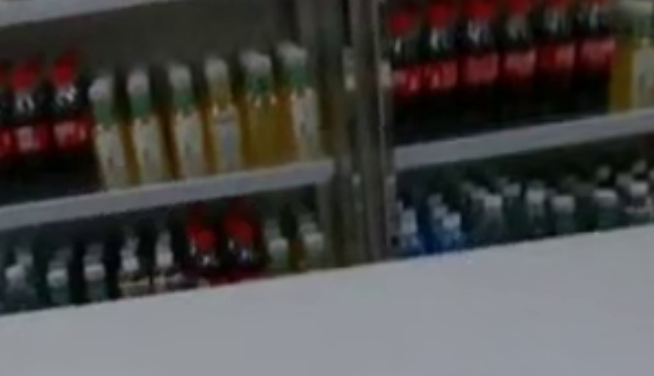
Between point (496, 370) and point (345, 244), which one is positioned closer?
point (496, 370)

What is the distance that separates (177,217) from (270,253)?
258mm

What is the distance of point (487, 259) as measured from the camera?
0.674m

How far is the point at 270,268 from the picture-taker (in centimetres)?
140.1

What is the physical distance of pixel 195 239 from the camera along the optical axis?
4.526 feet

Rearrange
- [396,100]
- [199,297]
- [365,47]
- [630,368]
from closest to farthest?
[630,368] < [199,297] < [365,47] < [396,100]

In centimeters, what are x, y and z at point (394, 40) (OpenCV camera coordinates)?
(11.1, -25.8, 137.0)

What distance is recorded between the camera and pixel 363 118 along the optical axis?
126.8 cm

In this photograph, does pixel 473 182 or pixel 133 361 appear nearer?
pixel 133 361

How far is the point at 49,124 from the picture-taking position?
1261 mm

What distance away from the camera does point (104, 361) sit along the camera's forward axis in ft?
1.736

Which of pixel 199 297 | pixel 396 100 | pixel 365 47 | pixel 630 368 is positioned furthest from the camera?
pixel 396 100

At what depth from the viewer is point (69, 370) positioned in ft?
1.705

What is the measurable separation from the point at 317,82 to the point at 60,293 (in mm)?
622

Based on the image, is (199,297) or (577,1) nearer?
(199,297)

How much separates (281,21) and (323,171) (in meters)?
0.432

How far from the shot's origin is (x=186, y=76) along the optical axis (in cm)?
130.6

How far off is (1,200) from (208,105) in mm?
421

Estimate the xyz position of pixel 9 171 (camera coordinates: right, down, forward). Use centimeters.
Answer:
(-58.2, -3.4, 126.5)

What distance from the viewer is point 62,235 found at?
4.946ft

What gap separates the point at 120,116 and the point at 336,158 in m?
0.400

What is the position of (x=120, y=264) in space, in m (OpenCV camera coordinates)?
(-0.422, 0.154, 1.437)

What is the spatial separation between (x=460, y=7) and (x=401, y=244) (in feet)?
1.452
